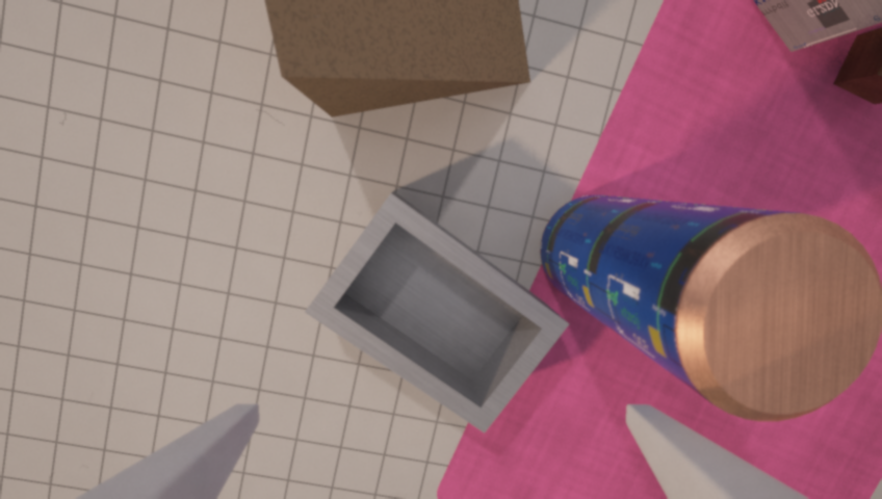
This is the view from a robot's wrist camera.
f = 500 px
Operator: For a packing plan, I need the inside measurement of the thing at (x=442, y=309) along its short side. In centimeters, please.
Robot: 4.4
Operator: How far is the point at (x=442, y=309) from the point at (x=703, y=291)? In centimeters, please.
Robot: 14.0
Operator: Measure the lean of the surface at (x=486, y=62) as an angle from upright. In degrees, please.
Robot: 45
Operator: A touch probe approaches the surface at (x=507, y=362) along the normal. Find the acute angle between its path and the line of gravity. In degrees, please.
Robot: 90
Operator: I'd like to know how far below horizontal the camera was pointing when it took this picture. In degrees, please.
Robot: 81
